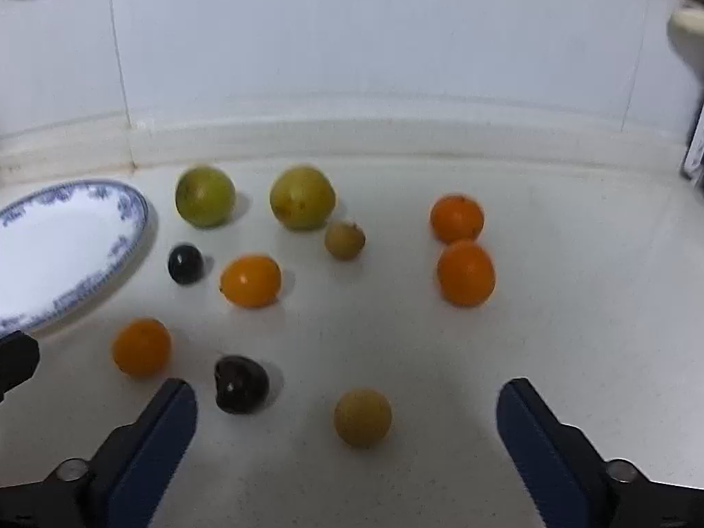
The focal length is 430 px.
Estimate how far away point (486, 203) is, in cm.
36.9
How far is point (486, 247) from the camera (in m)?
0.318
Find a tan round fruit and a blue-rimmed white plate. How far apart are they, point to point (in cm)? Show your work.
Tan round fruit: pixel (361, 417), depth ≈ 18.2 cm
Blue-rimmed white plate: pixel (50, 249), depth ≈ 30.0 cm
Gap in the image plane ≈ 27.1 cm
Depth gap = 30.0 - 18.2 = 11.8 cm
Total distance = √(gap in the image plane² + depth gap²) = √(27.1² + 11.8²) = 29.6 cm
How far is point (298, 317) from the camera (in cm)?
25.7
